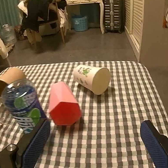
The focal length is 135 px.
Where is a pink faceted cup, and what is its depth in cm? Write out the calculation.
Location: (63, 108)
Opposite edges: (48, 111), (75, 97)
Apparent size = sqrt((75 - 48)^2 + (111 - 97)^2) = 30 px
True size: about 6.0 cm
Depth = focal length * true size / apparent size = 135 * 6.0 / 30 = 27.0 cm
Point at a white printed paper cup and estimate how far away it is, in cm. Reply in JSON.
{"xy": [93, 78], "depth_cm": 31.0}
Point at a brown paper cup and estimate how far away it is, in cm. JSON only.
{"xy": [8, 80], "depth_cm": 29.6}
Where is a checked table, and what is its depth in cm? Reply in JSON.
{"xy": [106, 147], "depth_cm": 23.4}
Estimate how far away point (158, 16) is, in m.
1.026
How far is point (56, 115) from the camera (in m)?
0.253
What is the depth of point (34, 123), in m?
0.231
